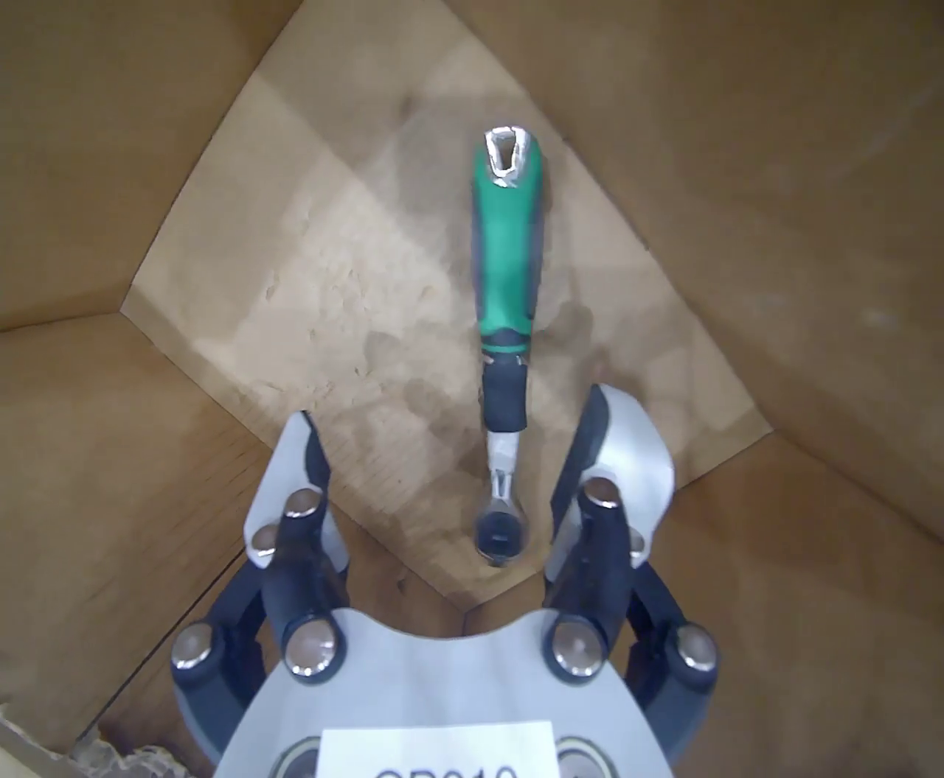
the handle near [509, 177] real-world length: 122 millimetres
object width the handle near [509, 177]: 26 millimetres
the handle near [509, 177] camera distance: 121 millimetres
